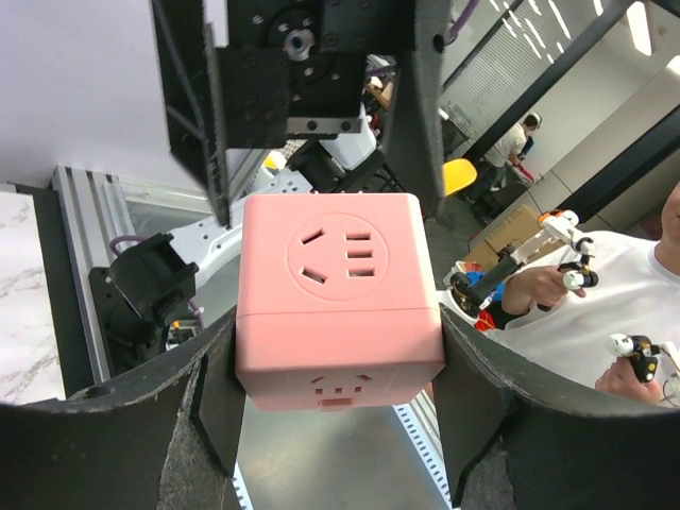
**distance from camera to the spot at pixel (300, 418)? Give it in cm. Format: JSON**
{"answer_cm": 61.3}

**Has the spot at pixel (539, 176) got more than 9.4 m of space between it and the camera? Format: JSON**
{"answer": false}

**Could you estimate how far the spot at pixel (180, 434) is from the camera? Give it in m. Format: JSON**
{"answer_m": 0.075}

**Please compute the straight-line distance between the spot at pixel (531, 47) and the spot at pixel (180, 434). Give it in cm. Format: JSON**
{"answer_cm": 465.4}

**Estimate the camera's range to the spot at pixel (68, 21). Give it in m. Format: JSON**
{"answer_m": 0.507}

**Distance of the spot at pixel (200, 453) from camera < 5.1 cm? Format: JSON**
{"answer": false}

